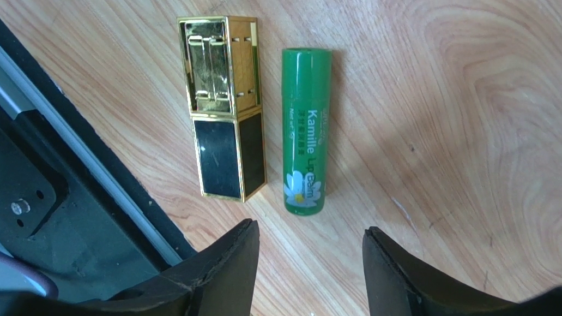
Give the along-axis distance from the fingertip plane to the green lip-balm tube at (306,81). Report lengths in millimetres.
32 mm
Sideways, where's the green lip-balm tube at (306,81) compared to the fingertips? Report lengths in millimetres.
Left by 1 mm
